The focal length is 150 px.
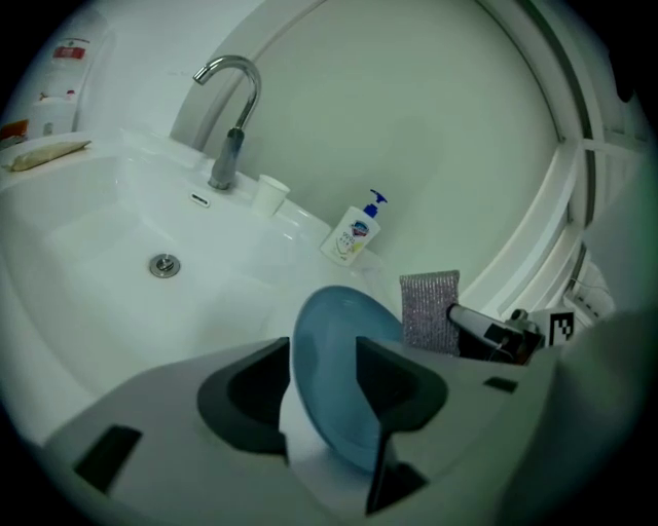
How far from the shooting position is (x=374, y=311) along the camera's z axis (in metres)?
0.253

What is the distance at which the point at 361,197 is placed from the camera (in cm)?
52.4

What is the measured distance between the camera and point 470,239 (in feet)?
2.076

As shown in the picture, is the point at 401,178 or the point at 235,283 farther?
the point at 401,178

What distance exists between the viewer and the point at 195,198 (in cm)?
25.1

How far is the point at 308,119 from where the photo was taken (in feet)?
1.277

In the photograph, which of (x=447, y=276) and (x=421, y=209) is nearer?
(x=447, y=276)

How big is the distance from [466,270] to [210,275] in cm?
114.7

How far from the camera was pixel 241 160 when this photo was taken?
0.430 m

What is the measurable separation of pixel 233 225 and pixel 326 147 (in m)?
0.383

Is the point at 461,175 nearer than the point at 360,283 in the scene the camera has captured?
No

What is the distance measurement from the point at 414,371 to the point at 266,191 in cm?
34.6

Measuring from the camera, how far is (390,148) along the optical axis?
44.3cm

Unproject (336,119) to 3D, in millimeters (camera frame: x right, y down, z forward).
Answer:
(27, -460, 393)

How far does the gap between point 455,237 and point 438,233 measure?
0.124 m

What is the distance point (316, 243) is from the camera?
40.1 cm

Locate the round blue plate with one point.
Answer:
(343,359)

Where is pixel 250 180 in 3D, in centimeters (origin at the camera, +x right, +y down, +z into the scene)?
(-20.1, -21.2, 34.8)
